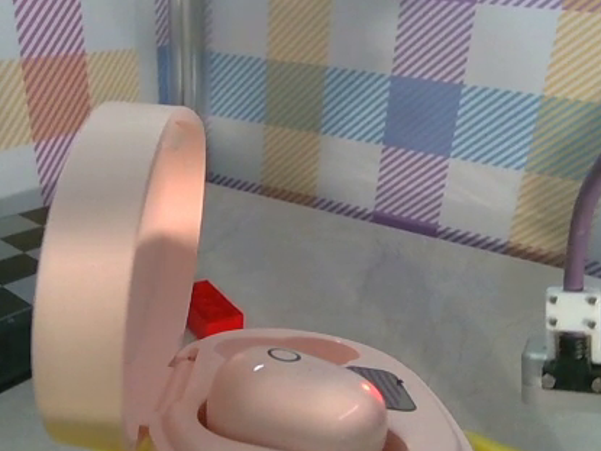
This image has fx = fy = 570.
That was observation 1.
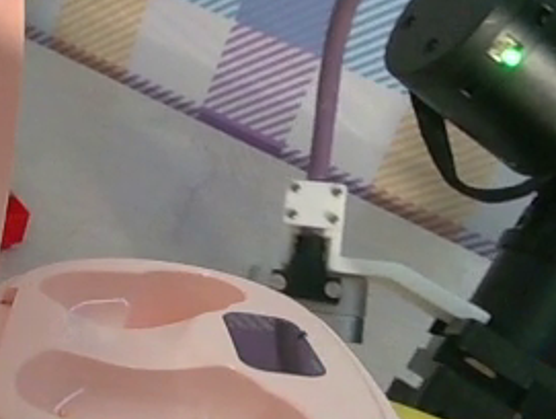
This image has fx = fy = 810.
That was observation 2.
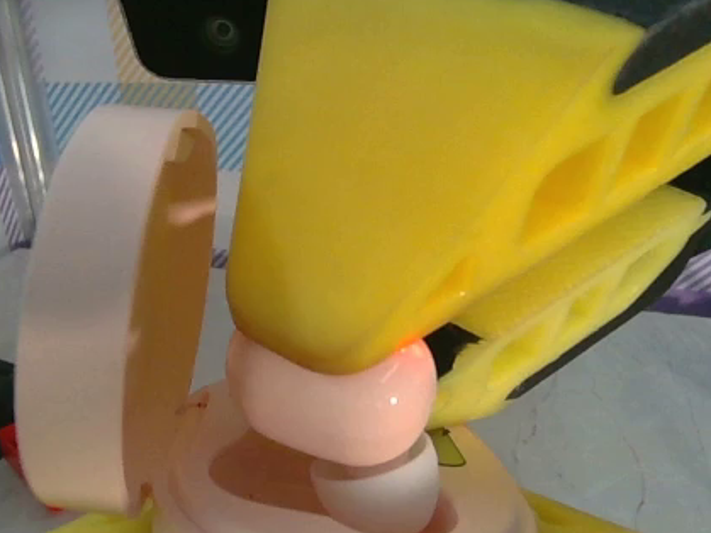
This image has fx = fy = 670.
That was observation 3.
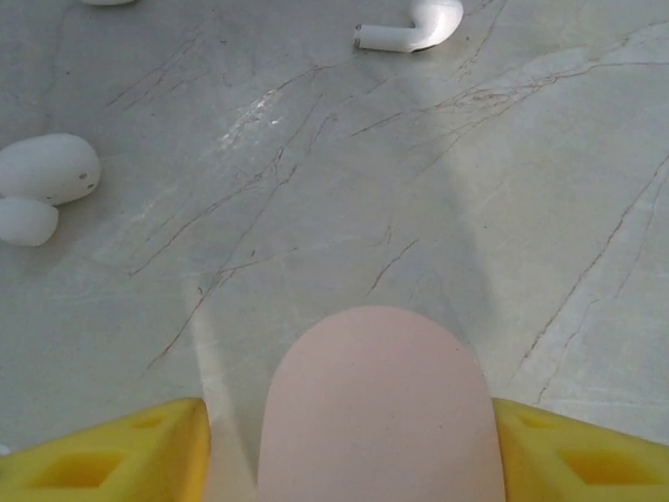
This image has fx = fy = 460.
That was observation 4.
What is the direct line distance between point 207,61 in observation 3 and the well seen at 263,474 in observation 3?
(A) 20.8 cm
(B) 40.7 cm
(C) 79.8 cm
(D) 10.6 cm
(D) 10.6 cm
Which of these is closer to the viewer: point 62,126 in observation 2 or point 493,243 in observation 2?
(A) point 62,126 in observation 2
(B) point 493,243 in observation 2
(A) point 62,126 in observation 2
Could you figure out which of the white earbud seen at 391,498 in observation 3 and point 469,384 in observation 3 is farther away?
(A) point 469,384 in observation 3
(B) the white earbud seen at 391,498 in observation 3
(A) point 469,384 in observation 3
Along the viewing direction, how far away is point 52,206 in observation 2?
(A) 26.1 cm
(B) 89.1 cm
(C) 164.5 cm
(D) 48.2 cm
(D) 48.2 cm
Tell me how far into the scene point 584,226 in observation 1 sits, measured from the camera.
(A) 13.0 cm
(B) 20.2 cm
(B) 20.2 cm
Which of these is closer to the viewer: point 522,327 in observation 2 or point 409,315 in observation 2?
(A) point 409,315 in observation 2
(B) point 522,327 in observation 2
(B) point 522,327 in observation 2
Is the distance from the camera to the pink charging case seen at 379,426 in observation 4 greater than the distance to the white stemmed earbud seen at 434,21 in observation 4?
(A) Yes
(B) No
(B) No
